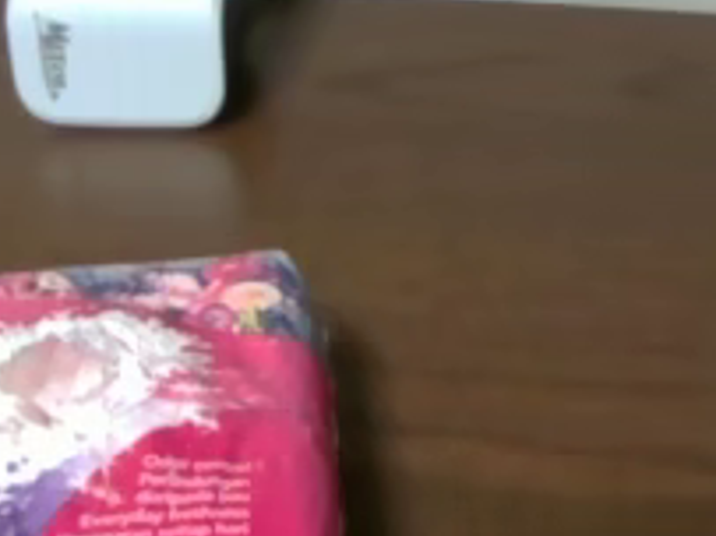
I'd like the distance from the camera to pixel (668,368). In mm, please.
357 mm.

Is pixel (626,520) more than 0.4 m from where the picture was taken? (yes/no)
No.

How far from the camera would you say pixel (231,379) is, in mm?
278 mm.

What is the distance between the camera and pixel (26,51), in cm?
49 cm.

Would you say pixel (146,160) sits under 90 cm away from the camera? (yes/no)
Yes.

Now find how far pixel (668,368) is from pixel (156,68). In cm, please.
25 cm.

